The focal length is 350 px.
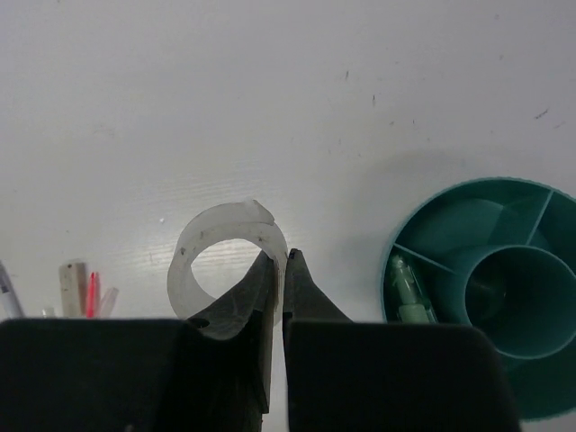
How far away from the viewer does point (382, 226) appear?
0.323m

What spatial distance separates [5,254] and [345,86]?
15.79 inches

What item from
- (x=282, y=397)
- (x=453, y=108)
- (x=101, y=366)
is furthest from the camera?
(x=453, y=108)

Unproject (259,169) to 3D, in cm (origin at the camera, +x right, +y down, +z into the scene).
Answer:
(-3.6, -4.3, 34.7)

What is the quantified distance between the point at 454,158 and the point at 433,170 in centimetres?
2.1

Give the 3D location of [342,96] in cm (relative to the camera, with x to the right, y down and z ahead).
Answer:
(4.5, -11.3, 34.3)

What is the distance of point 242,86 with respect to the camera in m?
0.360

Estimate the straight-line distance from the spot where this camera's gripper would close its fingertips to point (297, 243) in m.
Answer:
0.184

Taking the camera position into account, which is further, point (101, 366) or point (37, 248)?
point (37, 248)

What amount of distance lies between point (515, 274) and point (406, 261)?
0.283 feet

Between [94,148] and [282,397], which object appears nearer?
[282,397]

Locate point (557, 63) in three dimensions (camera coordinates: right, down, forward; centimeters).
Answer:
(23.7, -13.6, 31.7)

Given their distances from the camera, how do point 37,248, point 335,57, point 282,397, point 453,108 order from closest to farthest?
1. point 282,397
2. point 453,108
3. point 335,57
4. point 37,248

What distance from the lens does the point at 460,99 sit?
0.326 m

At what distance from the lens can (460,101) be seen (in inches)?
12.82

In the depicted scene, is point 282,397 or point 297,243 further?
point 297,243

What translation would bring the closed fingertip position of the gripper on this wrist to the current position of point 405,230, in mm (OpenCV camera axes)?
(92, -5, 128)

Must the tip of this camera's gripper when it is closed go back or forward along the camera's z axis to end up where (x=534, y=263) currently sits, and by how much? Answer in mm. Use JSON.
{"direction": "forward", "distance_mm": 67}

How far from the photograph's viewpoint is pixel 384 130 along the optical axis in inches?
13.11

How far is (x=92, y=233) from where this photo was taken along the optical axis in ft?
1.201

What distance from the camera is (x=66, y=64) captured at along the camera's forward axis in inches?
15.54

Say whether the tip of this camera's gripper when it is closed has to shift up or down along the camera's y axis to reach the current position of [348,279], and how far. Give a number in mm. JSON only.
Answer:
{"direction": "down", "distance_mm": 41}

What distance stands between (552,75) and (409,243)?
208 millimetres

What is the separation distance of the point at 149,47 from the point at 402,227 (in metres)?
0.334

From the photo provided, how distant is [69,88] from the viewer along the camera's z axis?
390mm

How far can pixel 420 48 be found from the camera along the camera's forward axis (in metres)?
0.337

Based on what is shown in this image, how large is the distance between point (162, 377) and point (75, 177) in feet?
1.365
